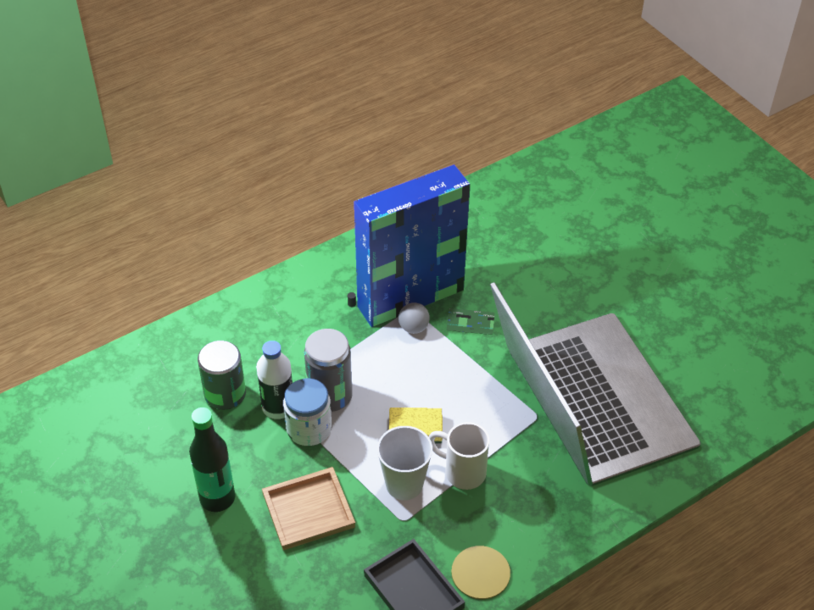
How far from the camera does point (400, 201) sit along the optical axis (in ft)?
7.27

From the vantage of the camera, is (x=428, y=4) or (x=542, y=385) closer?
(x=542, y=385)

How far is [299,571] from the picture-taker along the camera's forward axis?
2063 millimetres

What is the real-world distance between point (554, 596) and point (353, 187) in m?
1.38

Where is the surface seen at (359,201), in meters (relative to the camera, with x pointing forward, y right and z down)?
(2.214, -0.082, -0.178)

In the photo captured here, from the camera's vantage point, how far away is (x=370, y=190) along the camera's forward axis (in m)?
3.71

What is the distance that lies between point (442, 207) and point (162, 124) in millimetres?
1860

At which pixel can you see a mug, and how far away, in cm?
[465,444], 217.7 cm

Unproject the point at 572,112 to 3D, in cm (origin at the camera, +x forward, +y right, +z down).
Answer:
(393.7, 50.6, -58.8)

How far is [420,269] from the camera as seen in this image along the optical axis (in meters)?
2.34

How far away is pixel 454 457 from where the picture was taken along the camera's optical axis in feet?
6.91

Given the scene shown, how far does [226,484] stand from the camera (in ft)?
6.86

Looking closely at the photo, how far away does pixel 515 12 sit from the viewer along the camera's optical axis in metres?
4.26

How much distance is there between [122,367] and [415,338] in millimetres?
534

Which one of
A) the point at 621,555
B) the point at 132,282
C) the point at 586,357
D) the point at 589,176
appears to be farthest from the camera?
the point at 132,282

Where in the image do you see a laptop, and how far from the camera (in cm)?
(599, 395), 228.0 cm

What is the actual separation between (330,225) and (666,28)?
1.36 m

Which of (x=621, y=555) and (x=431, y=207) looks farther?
(x=621, y=555)

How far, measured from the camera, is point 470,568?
6.772 feet
